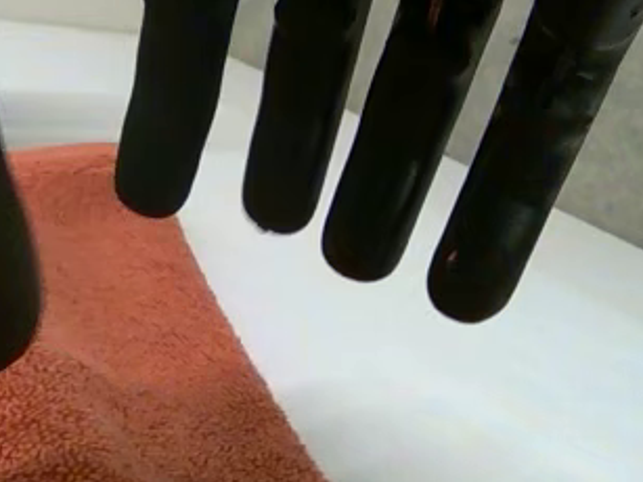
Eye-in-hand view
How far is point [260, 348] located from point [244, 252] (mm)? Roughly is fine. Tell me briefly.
From point [260, 348] to point [244, 252] it is 85 mm.
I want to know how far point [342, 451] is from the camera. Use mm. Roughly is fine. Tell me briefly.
Seen from the camera, point [342, 451] lies at a depth of 245 mm.
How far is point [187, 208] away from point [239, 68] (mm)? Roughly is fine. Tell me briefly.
The straight-line distance between point [187, 208] and point [239, 68] is 449 mm.
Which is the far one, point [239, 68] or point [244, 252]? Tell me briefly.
Seen from the camera, of point [239, 68] and point [244, 252] the further one is point [239, 68].
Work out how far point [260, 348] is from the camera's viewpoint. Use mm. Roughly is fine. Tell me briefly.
The estimated depth of point [260, 348] from the camera is 287 mm.
